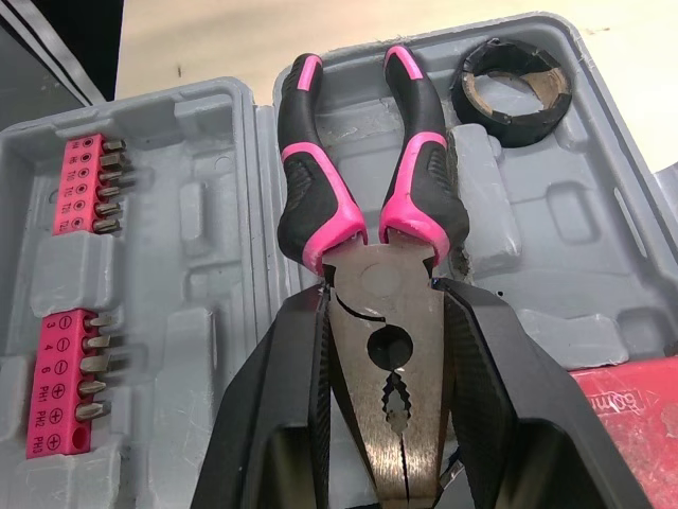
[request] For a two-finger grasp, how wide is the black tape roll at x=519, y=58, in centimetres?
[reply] 4.2 centimetres
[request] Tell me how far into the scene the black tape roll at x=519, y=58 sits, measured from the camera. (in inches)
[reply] 6.6 inches
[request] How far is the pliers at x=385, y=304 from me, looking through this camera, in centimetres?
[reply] 8.9 centimetres
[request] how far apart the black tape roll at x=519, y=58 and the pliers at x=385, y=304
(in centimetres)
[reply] 13.4 centimetres
